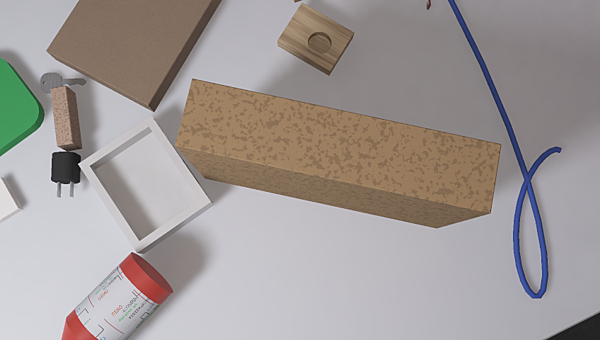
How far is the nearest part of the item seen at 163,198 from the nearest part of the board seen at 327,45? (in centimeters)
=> 15.4cm
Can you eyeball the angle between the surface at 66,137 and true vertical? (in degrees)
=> 90 degrees
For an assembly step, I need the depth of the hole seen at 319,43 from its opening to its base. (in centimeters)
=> 0.9cm
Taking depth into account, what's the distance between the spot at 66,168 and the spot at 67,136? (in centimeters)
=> 3.3cm
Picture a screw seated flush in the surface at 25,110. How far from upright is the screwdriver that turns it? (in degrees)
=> 0 degrees
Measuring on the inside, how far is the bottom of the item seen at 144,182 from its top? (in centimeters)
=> 1.9cm
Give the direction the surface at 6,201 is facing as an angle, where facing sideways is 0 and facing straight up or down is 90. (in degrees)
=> 90 degrees
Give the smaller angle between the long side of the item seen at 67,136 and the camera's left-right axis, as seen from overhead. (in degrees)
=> 79 degrees
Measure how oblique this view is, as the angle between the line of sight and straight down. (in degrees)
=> 10 degrees
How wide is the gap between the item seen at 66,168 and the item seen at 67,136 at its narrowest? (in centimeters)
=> 0.6cm
